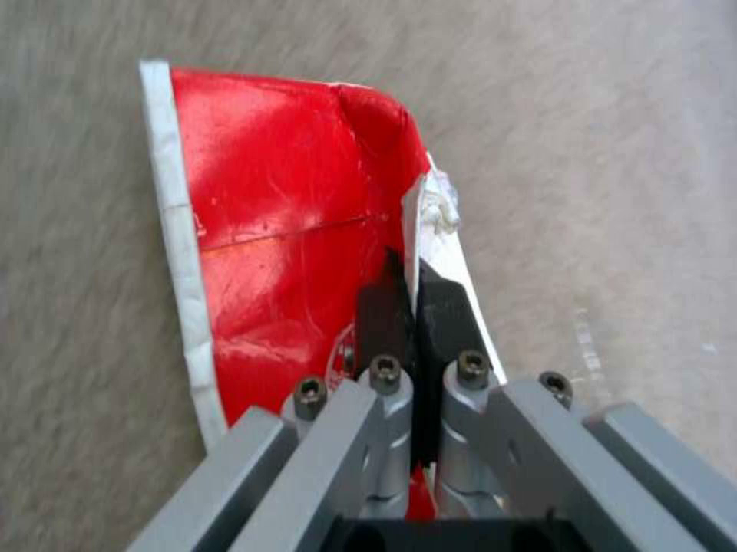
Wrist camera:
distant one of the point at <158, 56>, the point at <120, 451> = the point at <158, 56>
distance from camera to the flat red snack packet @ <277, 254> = 126 millimetres
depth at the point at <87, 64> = 120 millimetres
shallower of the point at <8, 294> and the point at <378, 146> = the point at <8, 294>
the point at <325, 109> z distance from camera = 142 millimetres
